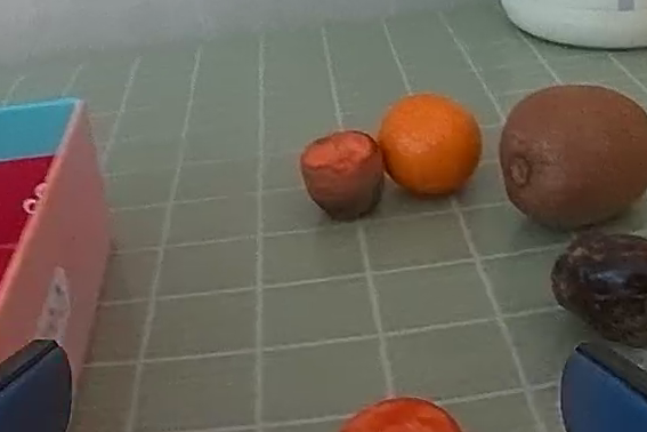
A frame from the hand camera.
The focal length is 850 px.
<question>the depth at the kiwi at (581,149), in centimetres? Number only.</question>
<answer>27.3</answer>
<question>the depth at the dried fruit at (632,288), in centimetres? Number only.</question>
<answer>21.4</answer>
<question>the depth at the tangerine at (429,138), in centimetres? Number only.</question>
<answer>31.1</answer>
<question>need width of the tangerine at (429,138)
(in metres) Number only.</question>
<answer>0.039</answer>
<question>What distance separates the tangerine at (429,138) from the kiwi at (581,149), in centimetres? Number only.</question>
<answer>6.0</answer>
